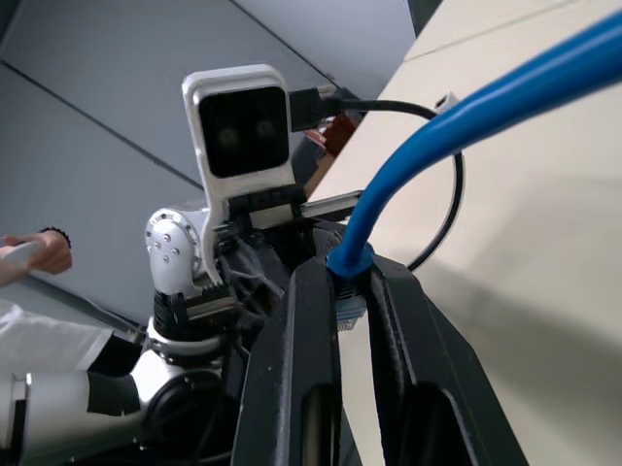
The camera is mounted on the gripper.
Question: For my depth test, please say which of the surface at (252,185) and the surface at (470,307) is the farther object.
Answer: It's the surface at (470,307).

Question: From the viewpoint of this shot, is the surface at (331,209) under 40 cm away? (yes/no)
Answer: yes

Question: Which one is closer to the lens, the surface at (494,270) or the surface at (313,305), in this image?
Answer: The surface at (313,305) is closer.

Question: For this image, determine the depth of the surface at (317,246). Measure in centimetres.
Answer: Maybe 16.8 cm.

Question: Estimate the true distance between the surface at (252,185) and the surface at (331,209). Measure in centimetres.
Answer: Straight line: 4.2 cm.

